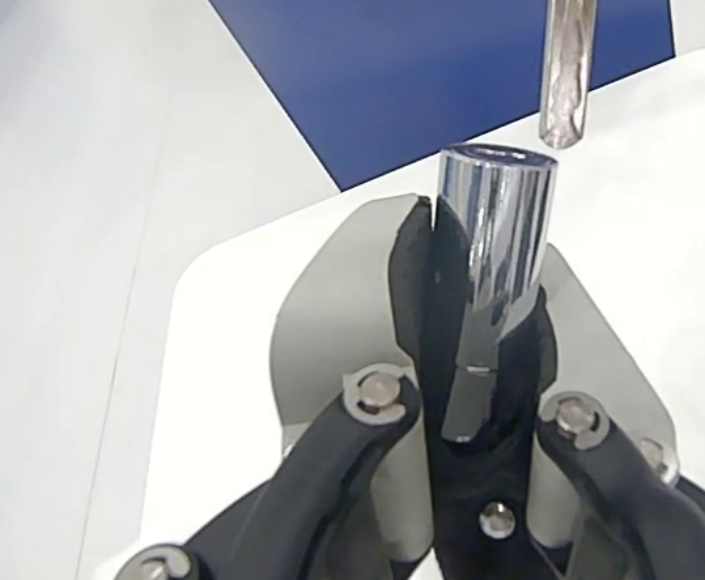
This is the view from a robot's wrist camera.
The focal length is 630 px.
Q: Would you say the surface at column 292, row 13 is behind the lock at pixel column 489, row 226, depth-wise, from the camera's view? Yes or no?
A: yes
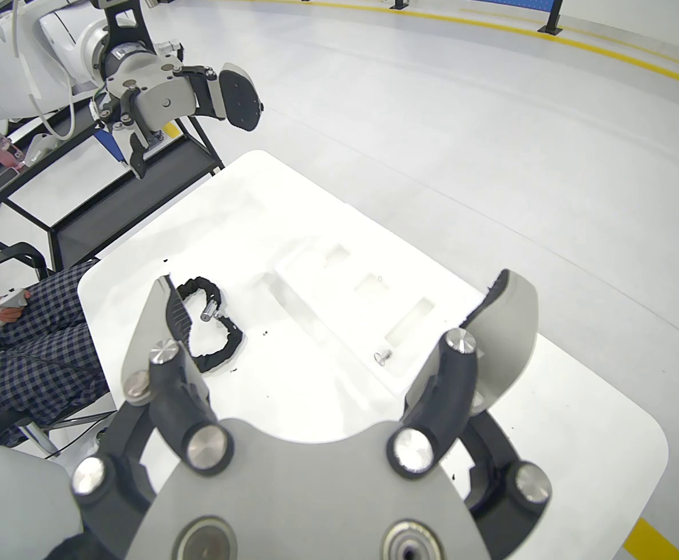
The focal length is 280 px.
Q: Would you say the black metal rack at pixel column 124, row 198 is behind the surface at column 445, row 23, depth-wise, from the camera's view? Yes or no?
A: no
